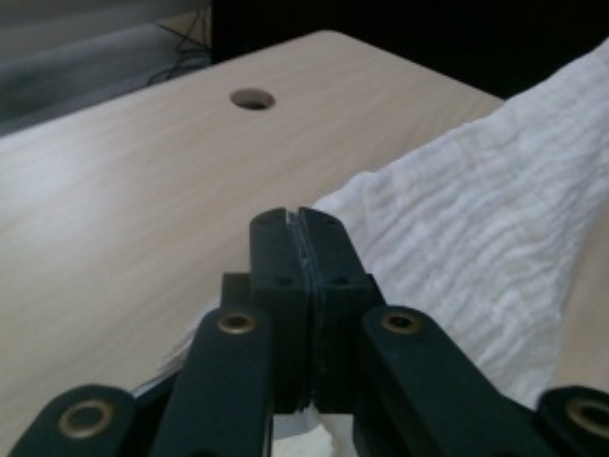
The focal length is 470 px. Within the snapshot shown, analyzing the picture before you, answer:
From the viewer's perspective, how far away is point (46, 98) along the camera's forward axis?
5.168 ft

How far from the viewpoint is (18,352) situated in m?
0.246

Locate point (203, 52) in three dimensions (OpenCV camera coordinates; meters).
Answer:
(-0.459, -0.795, 2.047)

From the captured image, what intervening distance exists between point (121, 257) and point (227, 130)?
0.185m

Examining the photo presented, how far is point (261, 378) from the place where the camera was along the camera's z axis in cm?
6.1

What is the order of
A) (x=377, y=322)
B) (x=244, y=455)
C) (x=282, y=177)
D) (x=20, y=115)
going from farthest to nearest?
(x=20, y=115)
(x=282, y=177)
(x=377, y=322)
(x=244, y=455)

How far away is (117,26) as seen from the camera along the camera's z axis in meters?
1.531

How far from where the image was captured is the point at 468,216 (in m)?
0.208

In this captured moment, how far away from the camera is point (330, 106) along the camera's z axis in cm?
51.1

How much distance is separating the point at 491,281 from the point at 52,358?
22.9 cm

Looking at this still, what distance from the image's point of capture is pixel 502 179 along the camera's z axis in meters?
0.218

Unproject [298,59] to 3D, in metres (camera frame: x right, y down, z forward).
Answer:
(-0.009, -0.214, 0.588)

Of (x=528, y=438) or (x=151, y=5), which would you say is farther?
(x=151, y=5)

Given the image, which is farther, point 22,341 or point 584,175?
point 22,341

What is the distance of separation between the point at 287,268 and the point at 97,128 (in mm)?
386

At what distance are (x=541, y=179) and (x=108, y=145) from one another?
33.3cm

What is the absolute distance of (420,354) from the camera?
6.7 centimetres

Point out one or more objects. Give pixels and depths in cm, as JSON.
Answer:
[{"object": "cloth", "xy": [500, 240], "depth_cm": 20.9}]
